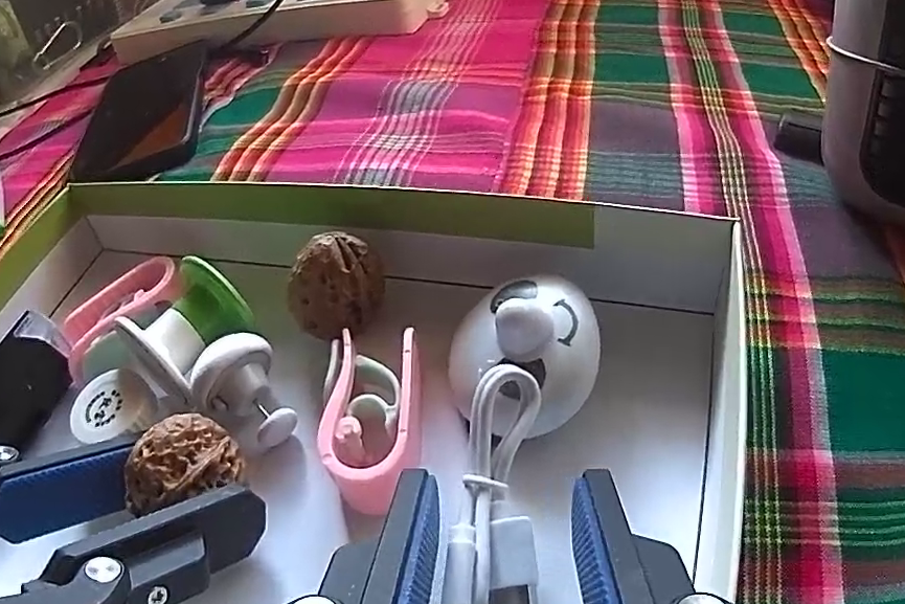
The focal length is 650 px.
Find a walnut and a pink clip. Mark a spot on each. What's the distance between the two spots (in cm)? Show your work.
Walnut: at (337, 284), depth ≈ 16.6 cm
Pink clip: at (139, 293), depth ≈ 18.6 cm
Difference across the image ≈ 7.4 cm
Depth difference = 18.6 − 16.6 = 2.0 cm
Total distance = √(difference across the image² + depth difference²) = √(7.4² + 2.0²) = 7.7 cm
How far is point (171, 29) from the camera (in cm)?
37.2
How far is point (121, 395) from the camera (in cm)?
15.4
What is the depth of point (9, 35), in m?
0.386
